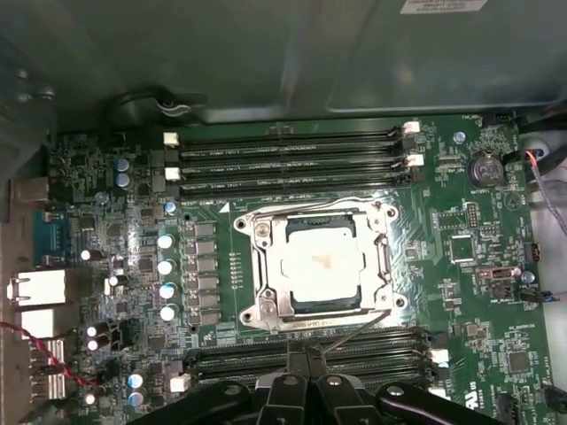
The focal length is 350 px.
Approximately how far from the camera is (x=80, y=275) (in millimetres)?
191

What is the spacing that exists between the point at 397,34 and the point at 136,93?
12.3 cm

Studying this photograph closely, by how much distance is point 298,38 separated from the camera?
0.14 m

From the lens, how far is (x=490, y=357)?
0.22m

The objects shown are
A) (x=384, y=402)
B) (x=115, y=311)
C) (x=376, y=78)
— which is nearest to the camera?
(x=384, y=402)

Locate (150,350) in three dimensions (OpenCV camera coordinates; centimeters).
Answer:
(-7.8, 7.8, 20.2)

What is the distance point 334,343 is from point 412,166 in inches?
4.54

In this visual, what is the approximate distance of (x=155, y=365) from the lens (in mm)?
202

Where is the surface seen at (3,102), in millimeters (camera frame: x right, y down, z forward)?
(-111, -46, 138)

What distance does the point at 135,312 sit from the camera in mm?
204

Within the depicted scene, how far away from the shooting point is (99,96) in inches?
6.84

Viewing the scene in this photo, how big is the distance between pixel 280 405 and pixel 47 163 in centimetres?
19.4

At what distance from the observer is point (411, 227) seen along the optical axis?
0.726 feet

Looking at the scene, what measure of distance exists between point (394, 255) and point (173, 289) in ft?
0.44

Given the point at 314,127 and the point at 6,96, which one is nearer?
the point at 6,96

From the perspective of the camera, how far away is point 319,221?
212 mm

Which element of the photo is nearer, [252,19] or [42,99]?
[252,19]

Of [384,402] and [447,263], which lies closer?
[384,402]

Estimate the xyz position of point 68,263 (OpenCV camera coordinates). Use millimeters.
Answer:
(-125, 27, 202)

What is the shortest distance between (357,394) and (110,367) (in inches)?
6.10

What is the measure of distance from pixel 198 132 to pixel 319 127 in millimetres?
76

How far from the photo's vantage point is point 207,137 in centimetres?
21.6

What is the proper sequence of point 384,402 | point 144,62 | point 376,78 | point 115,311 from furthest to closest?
point 115,311 > point 376,78 > point 144,62 > point 384,402
